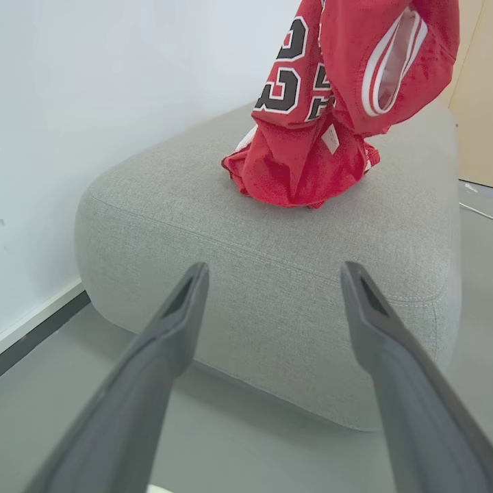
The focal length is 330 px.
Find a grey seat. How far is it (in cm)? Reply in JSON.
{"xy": [167, 218], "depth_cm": 42.3}
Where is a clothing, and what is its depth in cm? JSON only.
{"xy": [392, 83], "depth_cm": 27.1}
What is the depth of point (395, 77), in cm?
26.9
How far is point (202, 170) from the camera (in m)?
0.476
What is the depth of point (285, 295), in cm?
38.5
